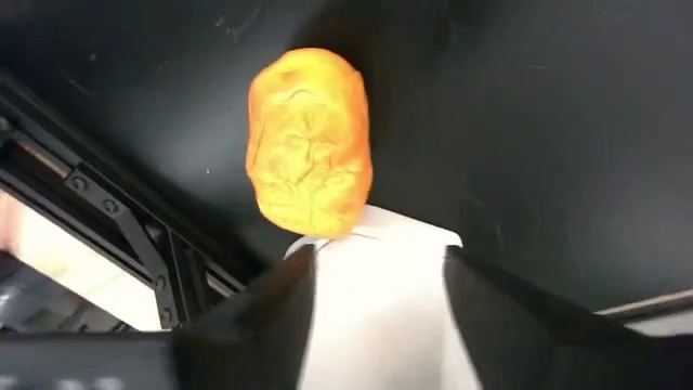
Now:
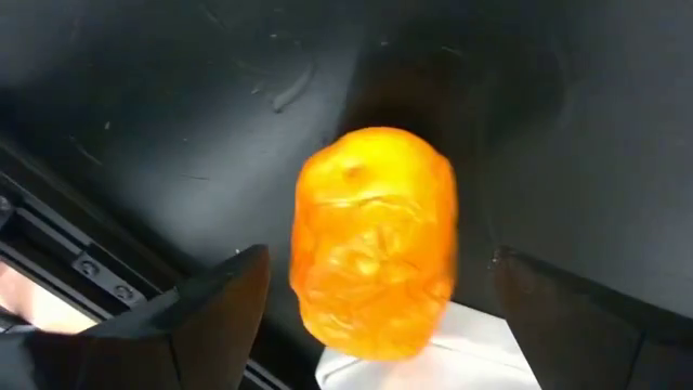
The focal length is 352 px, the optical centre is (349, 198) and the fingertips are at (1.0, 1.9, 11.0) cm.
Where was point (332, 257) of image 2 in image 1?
[274, 140]
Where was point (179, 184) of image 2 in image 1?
[159, 117]
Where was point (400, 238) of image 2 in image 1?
[320, 119]
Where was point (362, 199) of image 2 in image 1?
[292, 92]
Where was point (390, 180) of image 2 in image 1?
[311, 78]
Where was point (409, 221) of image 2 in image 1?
[325, 106]
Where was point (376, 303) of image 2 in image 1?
[308, 177]
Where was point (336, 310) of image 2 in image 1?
[280, 187]
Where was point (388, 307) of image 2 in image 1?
[318, 180]
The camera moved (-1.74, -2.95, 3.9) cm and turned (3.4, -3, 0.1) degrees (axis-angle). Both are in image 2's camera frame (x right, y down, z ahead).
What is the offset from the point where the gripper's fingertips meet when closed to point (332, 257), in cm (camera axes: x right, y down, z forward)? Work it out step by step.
Match in image 1: (274, 140)
Lens distortion: small
Corrected for the turn = (274, 140) rotated by (-3.4, 3, -0.1) degrees = (294, 162)
Disparity in y = 162 − 257 = -95 px
Pixels from centre = 162 − 198 = -36 px
Depth = (focal length × move down − pixels from centre × move ahead) / disparity = (352 × (-2.95) − (-36) × 3.9) / (-95) = (-1038.4 − (-140.4)) / (-95) = -898 / (-95) = 9.5 cm
Right of the camera = (x − centre x) × depth / focal length = (332 − 349) × 9.5 / 352 = -0.5 cm
Down from the camera = (y − centre y) × depth / focal length = (257 − 198) × 9.5 / 352 = 1.6 cm
Offset = (right, down, depth) − fingertips = (-0.5, 1.6, 9.5) − (1.0, 1.9, 11.0) = (-1.5, -0.3, -1.5) cm
Between the fingers? yes
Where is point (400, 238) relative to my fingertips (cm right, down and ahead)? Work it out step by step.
Match in image 1: (320, 119)
Lens distortion: small
Corrected for the turn = (320, 119) rotated by (-3.4, 3, -0.1) degrees = (339, 141)
Disparity in y = 141 − 238 = -97 px
Pixels from centre = 141 − 198 = -57 px
Depth = (focal length × move down − pixels from centre × move ahead) / disparity = (352 × (-2.95) − (-57) × 3.9) / (-97) = (-1038.4 − (-222.3)) / (-97) = -816.1 / (-97) = 8.4 cm
Right of the camera = (x − centre x) × depth / focal length = (400 − 349) × 8.4 / 352 = 1.2 cm
Down from the camera = (y − centre y) × depth / focal length = (238 − 198) × 8.4 / 352 = 1.0 cm
Offset = (right, down, depth) − fingertips = (1.2, 1.0, 8.4) − (1.0, 1.9, 11.0) = (0.2, -0.9, -2.6) cm
Between the fingers? maybe
